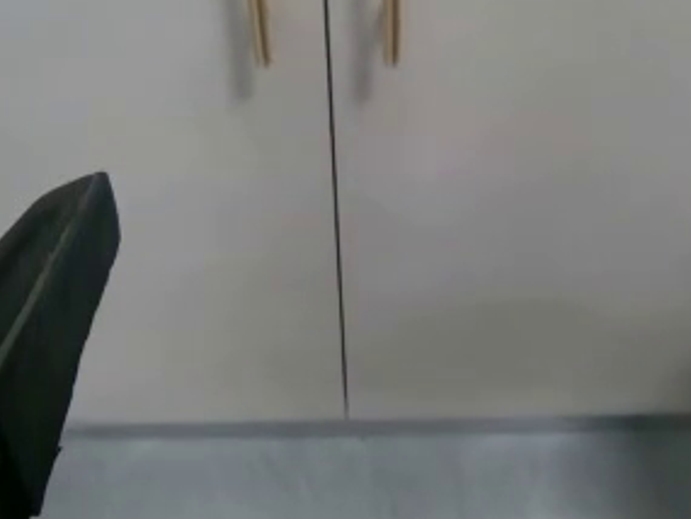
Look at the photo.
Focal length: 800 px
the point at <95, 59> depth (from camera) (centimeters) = 51.6
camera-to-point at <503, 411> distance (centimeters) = 83.8
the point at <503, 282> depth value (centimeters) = 69.0
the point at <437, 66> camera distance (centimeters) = 52.8
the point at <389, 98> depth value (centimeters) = 54.7
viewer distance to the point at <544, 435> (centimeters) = 94.5
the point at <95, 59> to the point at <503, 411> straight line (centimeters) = 54.5
